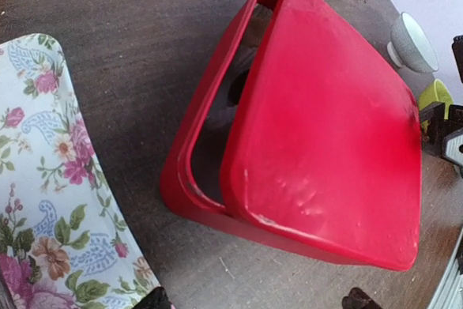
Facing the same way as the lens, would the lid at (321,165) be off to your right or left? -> right
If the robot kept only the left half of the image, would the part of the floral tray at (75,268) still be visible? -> yes
